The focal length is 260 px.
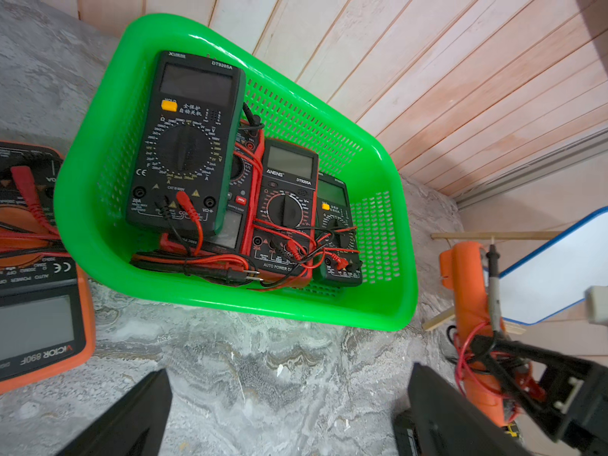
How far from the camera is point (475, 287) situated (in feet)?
0.931

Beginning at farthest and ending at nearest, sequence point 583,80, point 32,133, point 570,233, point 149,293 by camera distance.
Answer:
point 583,80 > point 570,233 > point 32,133 > point 149,293

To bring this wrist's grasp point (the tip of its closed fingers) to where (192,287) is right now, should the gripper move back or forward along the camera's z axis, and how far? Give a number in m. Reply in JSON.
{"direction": "forward", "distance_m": 0.088}

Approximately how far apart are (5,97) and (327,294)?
1.311 ft

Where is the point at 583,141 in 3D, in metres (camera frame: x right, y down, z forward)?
(0.610, -0.177, 0.601)

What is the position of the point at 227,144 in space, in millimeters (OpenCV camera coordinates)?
(-70, -71, 231)

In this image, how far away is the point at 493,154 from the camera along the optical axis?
2.070 feet

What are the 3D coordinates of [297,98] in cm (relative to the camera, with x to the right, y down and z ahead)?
(-0.9, -15.3, 32.6)

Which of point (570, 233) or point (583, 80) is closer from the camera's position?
point (570, 233)

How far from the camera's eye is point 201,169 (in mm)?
217

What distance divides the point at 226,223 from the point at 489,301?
27.8 cm

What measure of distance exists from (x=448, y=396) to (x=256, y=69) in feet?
1.056

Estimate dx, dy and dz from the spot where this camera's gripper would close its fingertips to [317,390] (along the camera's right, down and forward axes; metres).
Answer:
(0.021, 0.136, 0.220)

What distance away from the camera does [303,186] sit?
0.341 m

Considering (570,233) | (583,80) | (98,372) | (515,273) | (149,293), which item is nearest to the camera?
(149,293)

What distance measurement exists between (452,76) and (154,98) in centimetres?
44.9

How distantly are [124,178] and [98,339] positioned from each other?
0.430 ft

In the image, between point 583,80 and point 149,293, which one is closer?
point 149,293

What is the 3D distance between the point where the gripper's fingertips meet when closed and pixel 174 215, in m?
0.157

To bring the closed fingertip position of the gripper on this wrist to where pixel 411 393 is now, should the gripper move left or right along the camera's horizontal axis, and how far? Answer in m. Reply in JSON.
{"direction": "right", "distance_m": 0.046}

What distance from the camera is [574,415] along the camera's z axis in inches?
7.82

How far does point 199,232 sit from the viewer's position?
19.6 cm

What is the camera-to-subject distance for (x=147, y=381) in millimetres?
79

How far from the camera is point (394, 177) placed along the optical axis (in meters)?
0.404

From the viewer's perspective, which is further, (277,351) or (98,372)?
(277,351)

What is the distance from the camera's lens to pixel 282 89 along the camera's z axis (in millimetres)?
315

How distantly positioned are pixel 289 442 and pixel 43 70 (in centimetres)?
44.9
